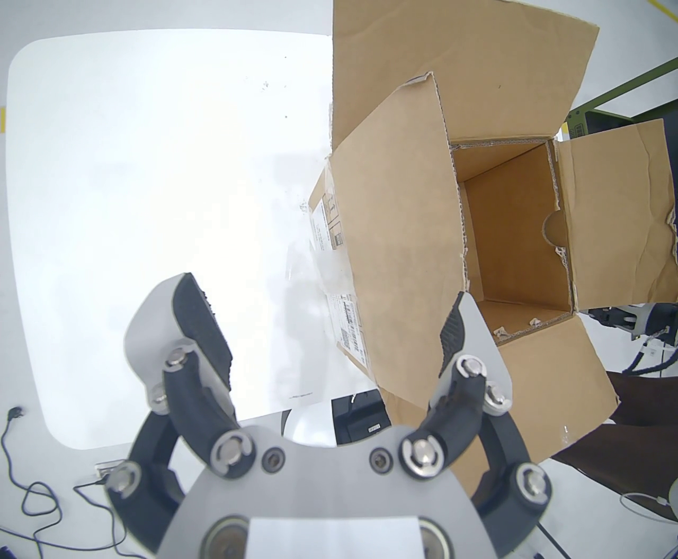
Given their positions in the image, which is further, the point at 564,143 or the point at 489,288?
the point at 489,288

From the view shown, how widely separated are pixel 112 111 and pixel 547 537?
8.258 feet

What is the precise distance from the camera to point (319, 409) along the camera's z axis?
0.722 m

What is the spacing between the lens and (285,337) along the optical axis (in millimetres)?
396

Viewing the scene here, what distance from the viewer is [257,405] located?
388 mm

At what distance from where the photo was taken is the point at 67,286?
323 mm

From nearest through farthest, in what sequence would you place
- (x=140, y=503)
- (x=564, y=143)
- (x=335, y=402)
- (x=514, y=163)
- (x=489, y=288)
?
(x=140, y=503), (x=564, y=143), (x=514, y=163), (x=489, y=288), (x=335, y=402)

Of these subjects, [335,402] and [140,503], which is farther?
[335,402]

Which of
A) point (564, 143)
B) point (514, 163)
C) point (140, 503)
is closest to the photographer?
point (140, 503)

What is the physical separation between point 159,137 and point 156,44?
0.145 m

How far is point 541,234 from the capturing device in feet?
1.125

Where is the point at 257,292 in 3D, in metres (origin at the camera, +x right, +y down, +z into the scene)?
(-0.110, 0.013, 0.385)

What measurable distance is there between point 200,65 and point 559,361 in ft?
2.075

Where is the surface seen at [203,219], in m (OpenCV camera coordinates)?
(-0.185, -0.094, 0.364)

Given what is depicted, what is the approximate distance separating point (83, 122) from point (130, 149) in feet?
0.243

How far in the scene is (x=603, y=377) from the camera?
28.2 cm

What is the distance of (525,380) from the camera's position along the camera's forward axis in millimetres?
270

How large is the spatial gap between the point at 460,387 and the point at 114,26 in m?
0.605

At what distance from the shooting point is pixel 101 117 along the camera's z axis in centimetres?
32.8

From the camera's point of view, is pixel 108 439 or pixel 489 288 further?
pixel 489 288

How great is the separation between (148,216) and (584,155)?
572 millimetres

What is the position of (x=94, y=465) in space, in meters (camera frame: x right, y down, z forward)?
(-0.836, 0.646, 0.815)

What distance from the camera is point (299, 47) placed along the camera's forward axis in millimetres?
390
